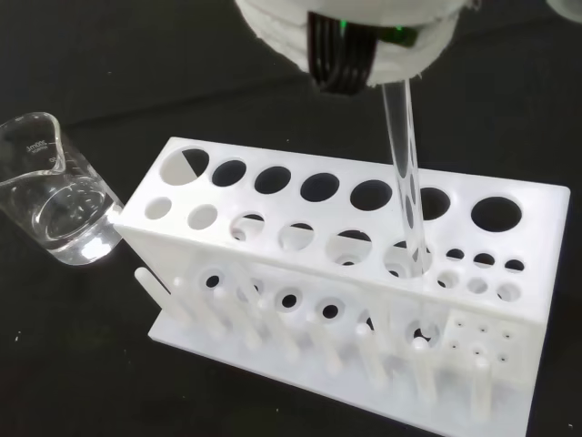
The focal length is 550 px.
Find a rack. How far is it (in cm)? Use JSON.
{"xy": [346, 274], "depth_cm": 25.6}
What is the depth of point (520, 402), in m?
0.29
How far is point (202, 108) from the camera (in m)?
0.50
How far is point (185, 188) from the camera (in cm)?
31.9
